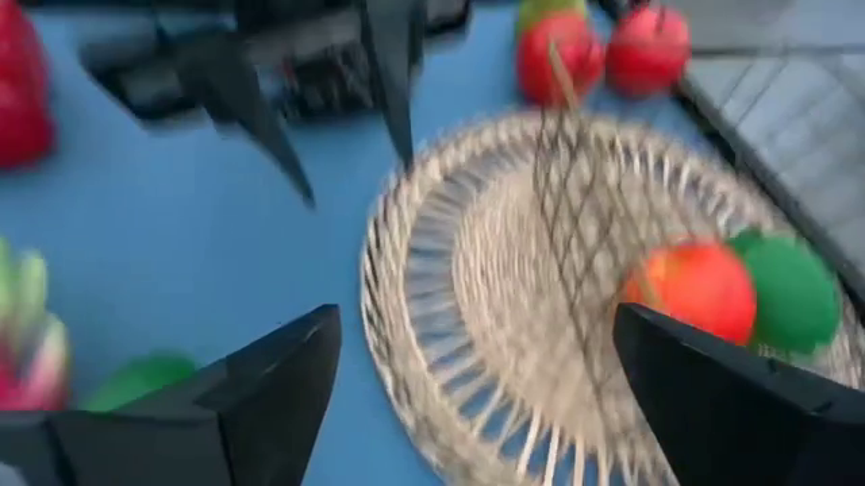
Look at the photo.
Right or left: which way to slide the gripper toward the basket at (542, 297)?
right

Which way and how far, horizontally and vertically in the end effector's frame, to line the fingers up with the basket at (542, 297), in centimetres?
right 6.4, down 8.3

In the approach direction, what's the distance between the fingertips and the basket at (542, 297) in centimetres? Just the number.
17.3

